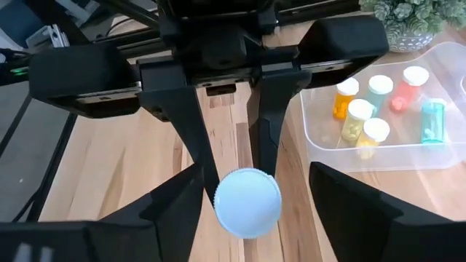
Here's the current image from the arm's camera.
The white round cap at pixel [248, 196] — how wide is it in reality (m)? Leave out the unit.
0.026
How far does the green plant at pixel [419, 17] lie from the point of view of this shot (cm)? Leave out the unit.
29.9
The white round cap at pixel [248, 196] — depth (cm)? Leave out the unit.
9.3
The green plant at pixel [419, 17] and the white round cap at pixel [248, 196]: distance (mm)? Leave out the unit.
352
